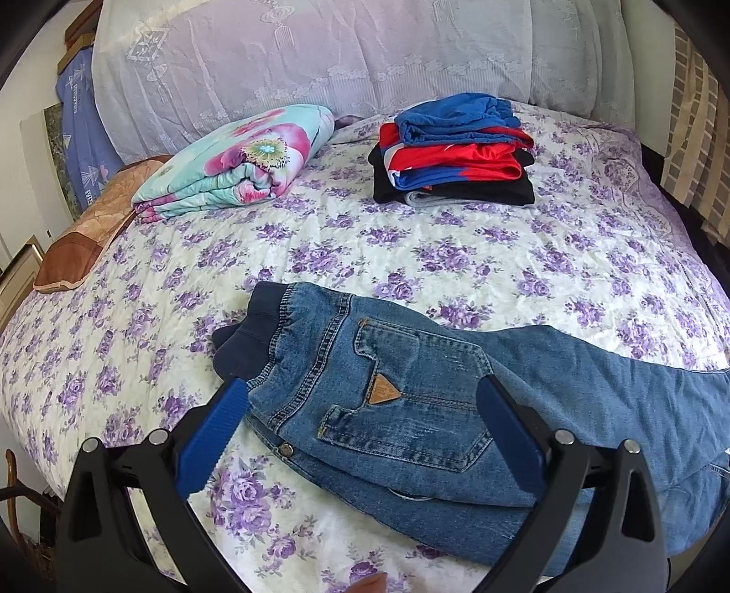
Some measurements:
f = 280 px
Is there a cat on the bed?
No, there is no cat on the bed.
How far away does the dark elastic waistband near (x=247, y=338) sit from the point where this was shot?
approximately 9 inches
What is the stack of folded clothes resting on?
The stack of folded clothes is on the bed's floral sheet.
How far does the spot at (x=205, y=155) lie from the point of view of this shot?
approximately 19 inches
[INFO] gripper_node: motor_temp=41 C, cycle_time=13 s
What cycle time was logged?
13 s
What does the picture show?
A gripper is held over a pair of jeans on a bed with a purple floral sheet, with folded clothes and a folded blanket behind.
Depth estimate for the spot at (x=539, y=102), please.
approximately 21 inches
